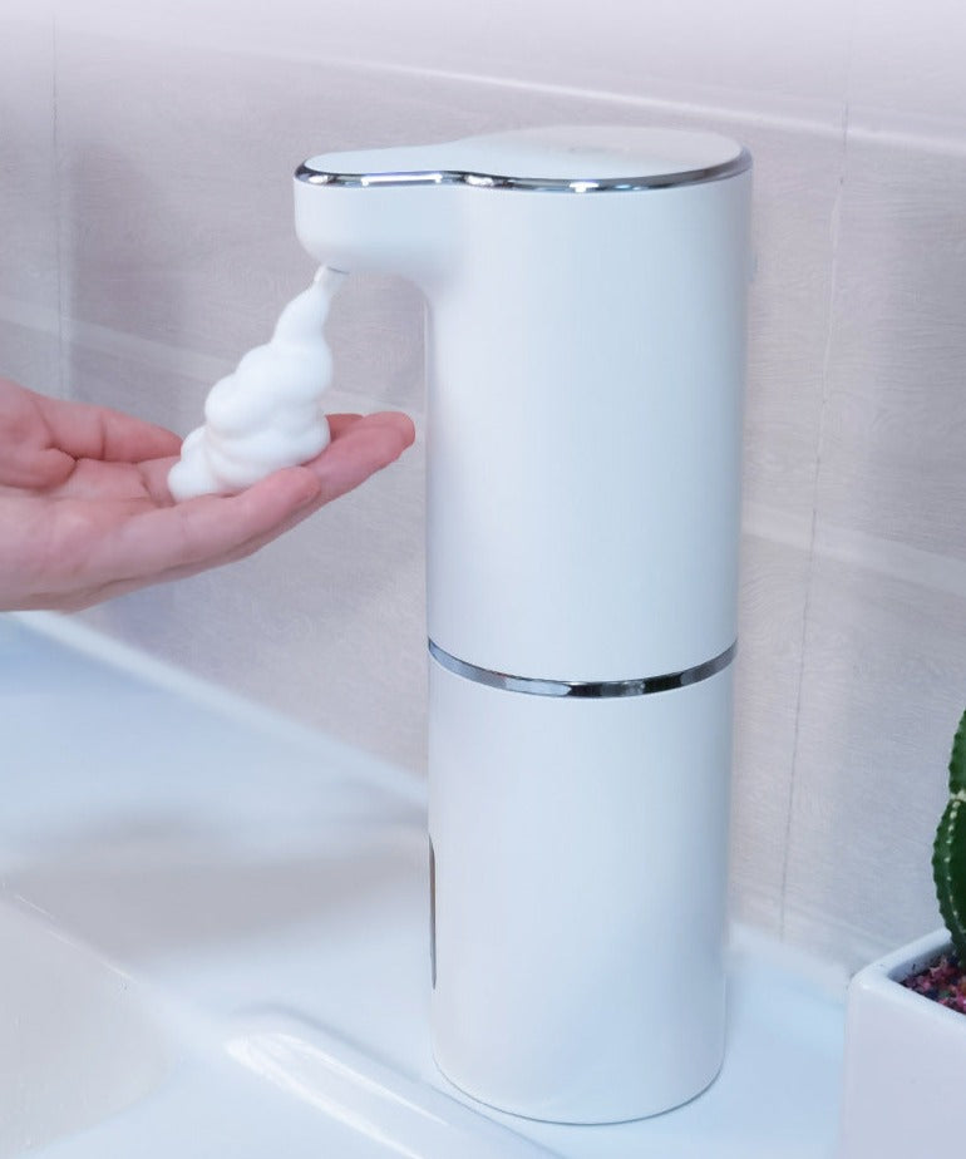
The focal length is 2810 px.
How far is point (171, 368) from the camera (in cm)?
79.8
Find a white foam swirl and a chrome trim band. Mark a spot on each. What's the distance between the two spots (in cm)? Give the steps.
White foam swirl: at (264, 404), depth ≈ 57.9 cm
Chrome trim band: at (532, 183), depth ≈ 54.5 cm
Offset across the image ≈ 6.8 cm
Depth offset = 57.9 − 54.5 = 3.4 cm
Straight-line distance = √(offset across the image² + depth offset²) = √(6.8² + 3.4²) = 7.6 cm
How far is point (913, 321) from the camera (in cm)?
60.7
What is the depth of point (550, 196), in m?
0.544
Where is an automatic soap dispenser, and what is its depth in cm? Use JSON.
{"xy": [573, 593], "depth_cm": 56.8}
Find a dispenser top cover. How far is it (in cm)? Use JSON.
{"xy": [545, 159], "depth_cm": 56.0}
